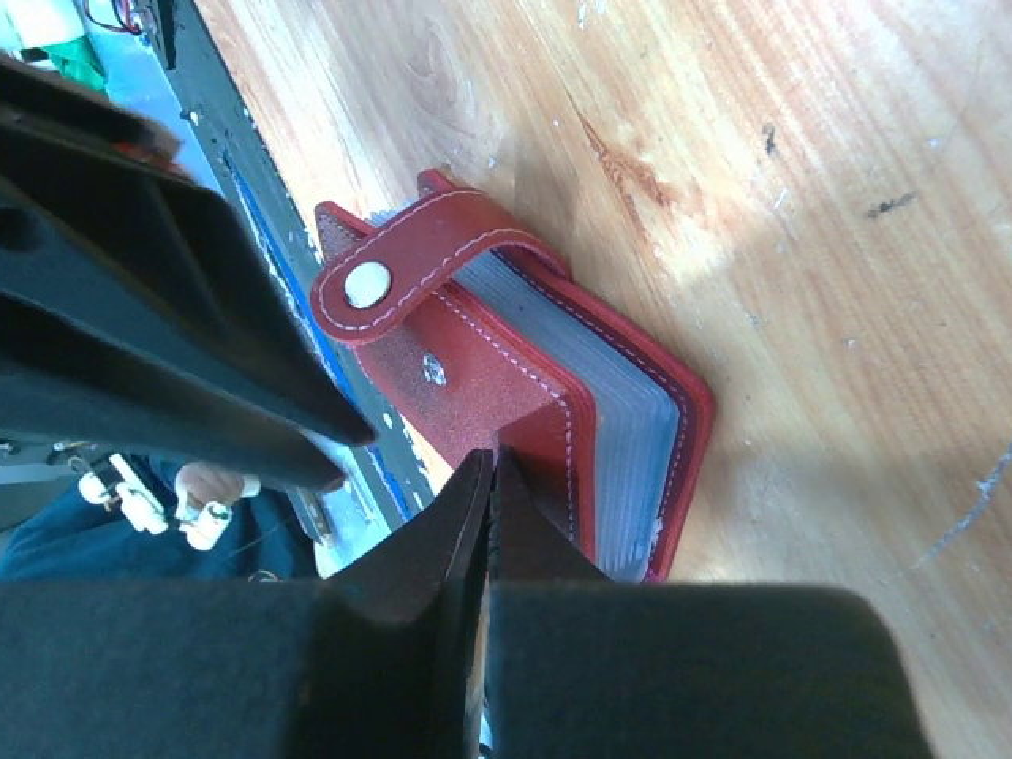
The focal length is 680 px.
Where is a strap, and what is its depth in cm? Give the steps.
Location: (454, 225)
Edge pixels: (311, 295), (521, 226)
Size in pixels = sqrt((521 - 311)^2 + (295 - 226)^2) = 221 px
Physical size: about 4.2 cm
Depth = focal length * physical size / size in pixels = 680 * 4.2 / 221 = 12.9 cm
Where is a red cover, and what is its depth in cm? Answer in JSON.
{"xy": [509, 402], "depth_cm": 12.8}
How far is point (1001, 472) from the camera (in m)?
0.082
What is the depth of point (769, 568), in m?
0.127
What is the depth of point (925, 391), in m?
0.086
